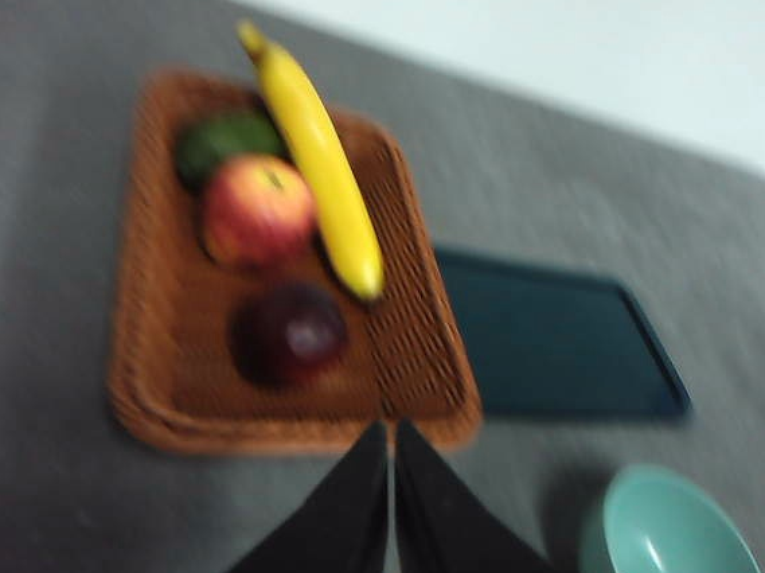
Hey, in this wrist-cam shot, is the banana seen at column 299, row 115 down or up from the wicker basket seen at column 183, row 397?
up
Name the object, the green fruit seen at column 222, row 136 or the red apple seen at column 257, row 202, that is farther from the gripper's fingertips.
the green fruit
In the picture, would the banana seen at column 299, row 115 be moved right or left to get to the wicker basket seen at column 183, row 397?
left
